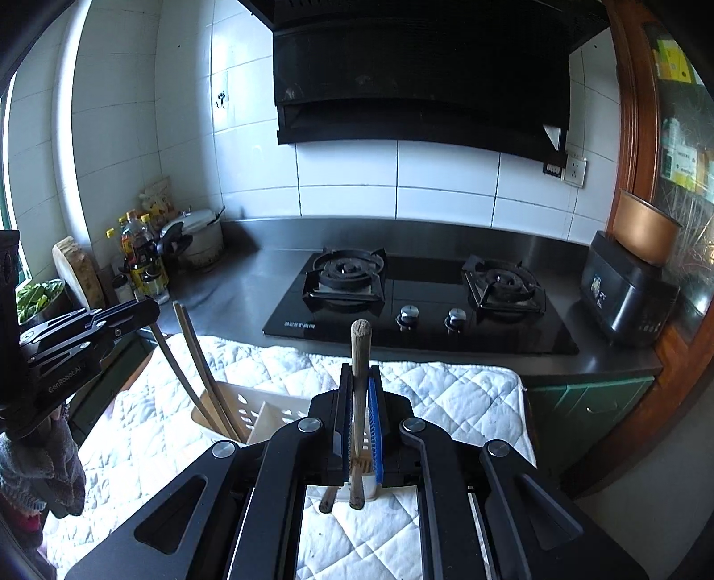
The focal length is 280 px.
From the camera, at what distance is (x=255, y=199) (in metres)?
0.902

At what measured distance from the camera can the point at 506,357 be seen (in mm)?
502

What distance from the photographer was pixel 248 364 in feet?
1.556

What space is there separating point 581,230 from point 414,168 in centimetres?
67.0

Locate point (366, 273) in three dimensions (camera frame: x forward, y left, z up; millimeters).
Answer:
(700, -26, 78)

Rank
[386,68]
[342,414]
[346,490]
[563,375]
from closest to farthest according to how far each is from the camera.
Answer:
[342,414] → [346,490] → [563,375] → [386,68]

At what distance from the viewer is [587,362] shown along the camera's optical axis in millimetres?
456

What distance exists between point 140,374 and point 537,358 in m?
0.855

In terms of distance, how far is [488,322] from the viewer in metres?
0.594

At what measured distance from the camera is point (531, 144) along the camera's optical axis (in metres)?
0.583

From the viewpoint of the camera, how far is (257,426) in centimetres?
24.6

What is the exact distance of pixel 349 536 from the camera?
0.237 m

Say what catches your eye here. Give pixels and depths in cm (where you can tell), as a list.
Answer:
- cloth (446,401): 39.7 cm
- black appliance (624,294)
- black gas hob (401,303)
- white pot (201,241): 81.0 cm
- copper pot (642,232)
- holder (250,410): 27.9 cm

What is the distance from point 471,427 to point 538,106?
2.738ft

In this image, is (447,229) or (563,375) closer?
(563,375)

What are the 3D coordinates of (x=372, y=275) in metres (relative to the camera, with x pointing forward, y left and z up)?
(0.680, -0.041, 0.071)

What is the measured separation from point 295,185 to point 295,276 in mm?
330

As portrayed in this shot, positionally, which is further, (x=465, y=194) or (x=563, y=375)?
(x=465, y=194)
